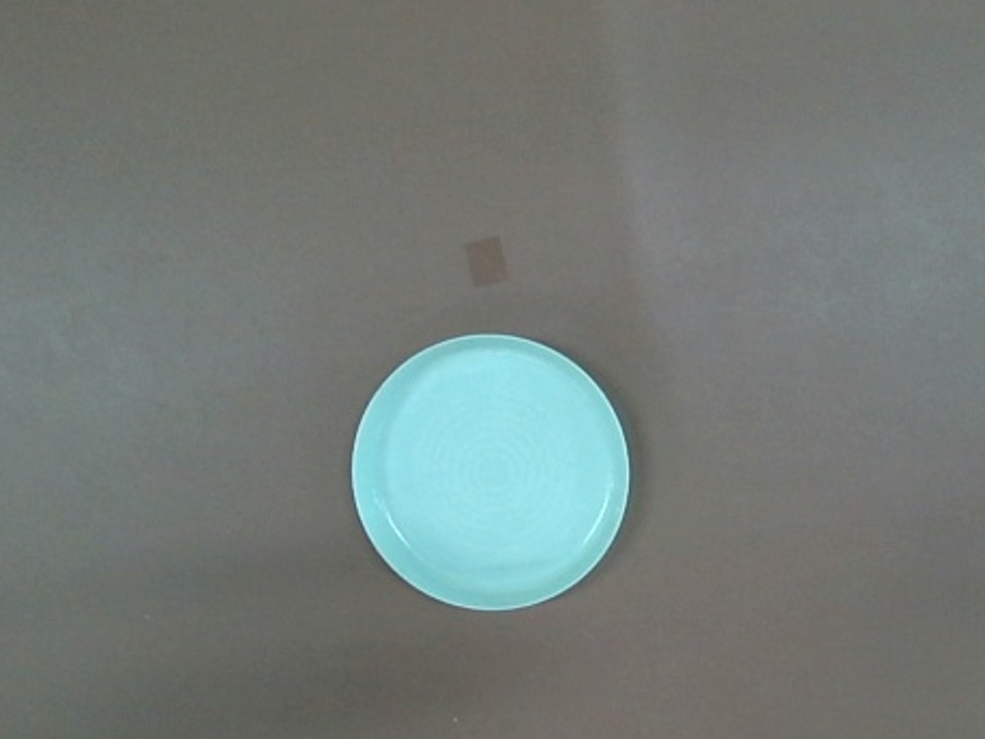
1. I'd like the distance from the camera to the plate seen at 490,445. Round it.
56 centimetres or so.
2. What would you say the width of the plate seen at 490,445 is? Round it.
18 centimetres or so.
